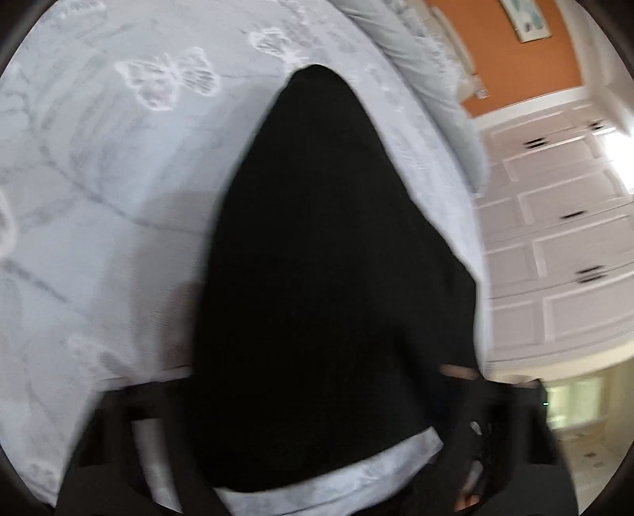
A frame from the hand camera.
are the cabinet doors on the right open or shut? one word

Shut

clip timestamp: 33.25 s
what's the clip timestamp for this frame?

33.25 s

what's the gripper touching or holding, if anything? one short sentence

It looks to be at the edge of a piece of black fabric.

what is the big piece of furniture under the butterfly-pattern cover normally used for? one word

Sleeping

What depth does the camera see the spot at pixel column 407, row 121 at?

44.1 cm

